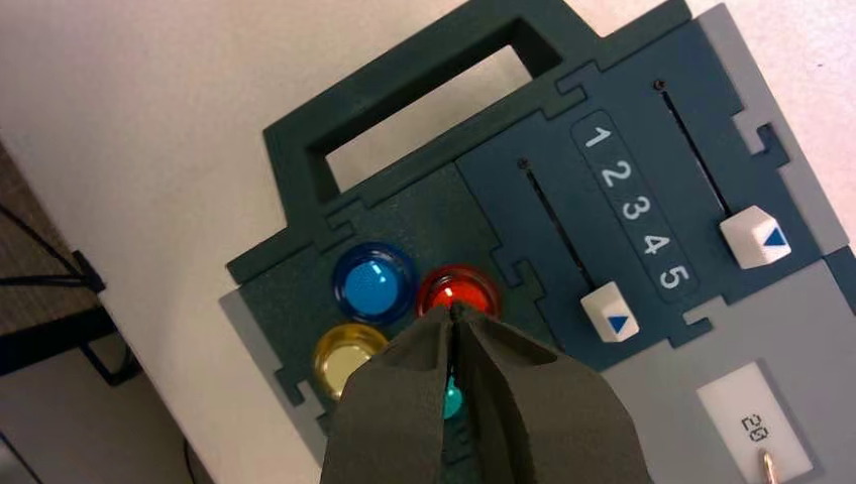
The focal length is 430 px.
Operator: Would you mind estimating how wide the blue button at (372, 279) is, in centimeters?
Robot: 2
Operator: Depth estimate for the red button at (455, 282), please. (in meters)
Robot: 0.16
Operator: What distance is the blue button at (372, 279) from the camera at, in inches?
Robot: 6
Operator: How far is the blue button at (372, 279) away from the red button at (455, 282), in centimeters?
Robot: 3
